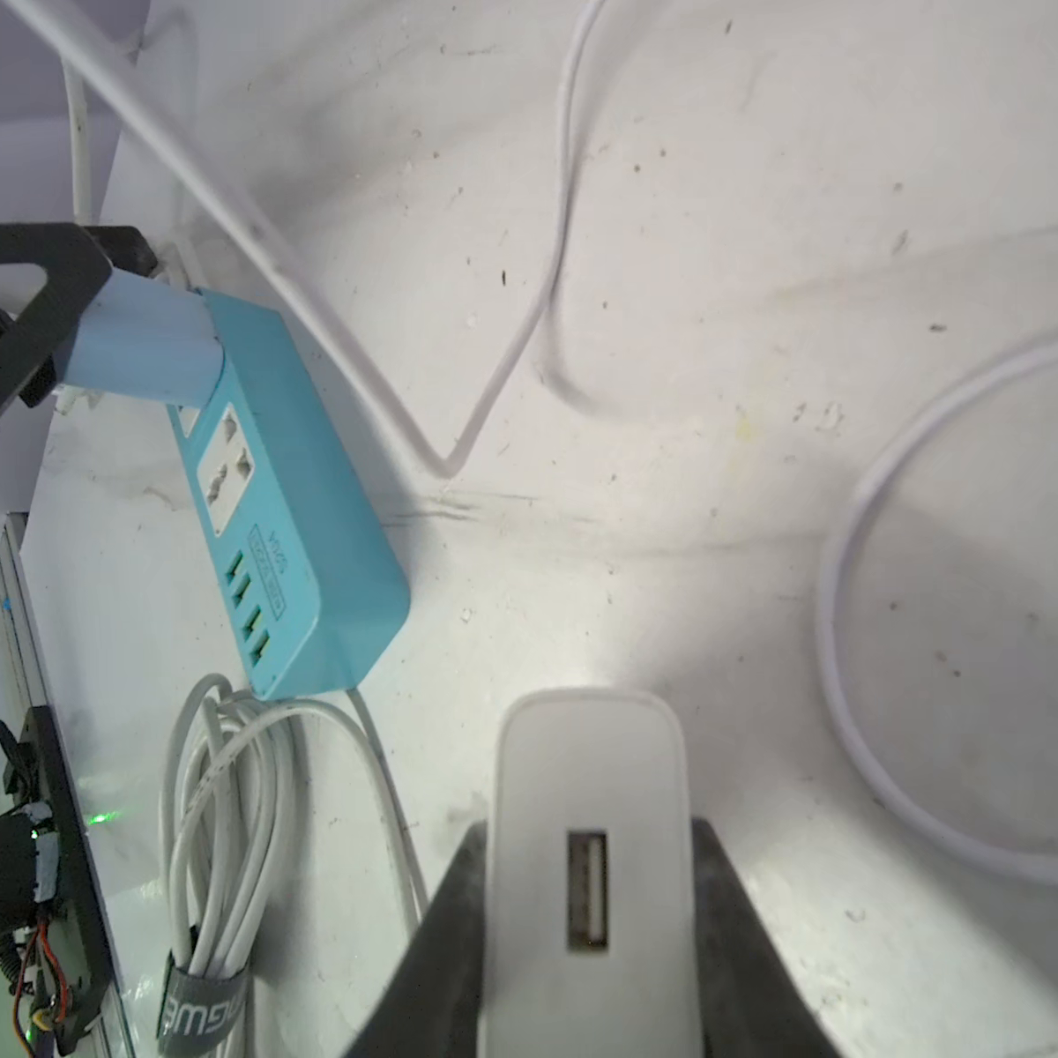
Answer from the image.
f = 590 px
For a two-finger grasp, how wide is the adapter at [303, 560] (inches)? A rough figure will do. 2 inches.
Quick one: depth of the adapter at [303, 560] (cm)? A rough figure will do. 18 centimeters.
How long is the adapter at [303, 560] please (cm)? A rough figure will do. 15 centimeters.
